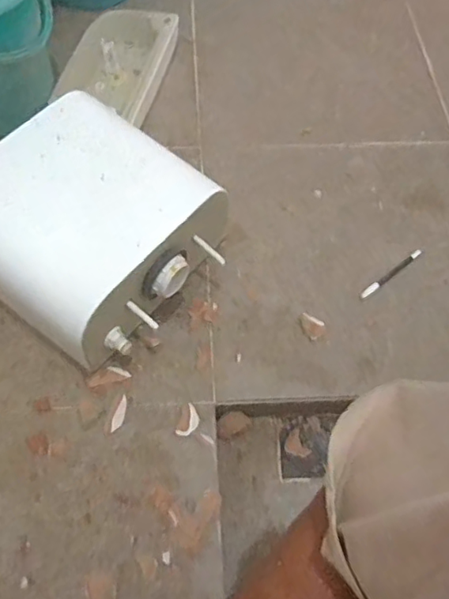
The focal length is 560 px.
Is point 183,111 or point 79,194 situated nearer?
point 79,194

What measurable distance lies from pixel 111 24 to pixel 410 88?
0.63 meters

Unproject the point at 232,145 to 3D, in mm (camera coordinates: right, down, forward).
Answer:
(15, -291, 1045)

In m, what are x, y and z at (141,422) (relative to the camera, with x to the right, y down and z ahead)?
(-0.121, 0.176, 0.801)

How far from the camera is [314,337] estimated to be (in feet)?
2.87

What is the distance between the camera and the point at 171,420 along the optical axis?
2.646 feet

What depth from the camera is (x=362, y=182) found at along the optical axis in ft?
3.37

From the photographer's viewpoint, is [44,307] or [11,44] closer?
[44,307]

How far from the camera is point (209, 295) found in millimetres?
901

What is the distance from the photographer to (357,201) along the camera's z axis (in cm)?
100.5

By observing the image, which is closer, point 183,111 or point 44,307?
point 44,307

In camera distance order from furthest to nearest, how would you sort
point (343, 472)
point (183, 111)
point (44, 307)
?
point (183, 111), point (44, 307), point (343, 472)

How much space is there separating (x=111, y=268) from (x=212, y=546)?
0.39m

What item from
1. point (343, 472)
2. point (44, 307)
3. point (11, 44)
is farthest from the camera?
point (11, 44)

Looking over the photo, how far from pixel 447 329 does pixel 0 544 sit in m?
0.72

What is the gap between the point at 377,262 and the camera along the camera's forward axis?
948 mm

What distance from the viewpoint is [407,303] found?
36.06 inches

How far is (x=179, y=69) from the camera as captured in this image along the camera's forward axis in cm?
113.1

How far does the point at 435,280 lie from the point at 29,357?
0.67m

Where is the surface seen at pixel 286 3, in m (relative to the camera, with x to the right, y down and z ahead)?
(0.139, -0.670, 1.246)

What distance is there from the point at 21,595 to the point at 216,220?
607mm

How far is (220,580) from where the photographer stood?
0.72 meters

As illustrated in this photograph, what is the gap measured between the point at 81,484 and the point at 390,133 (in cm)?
84.8
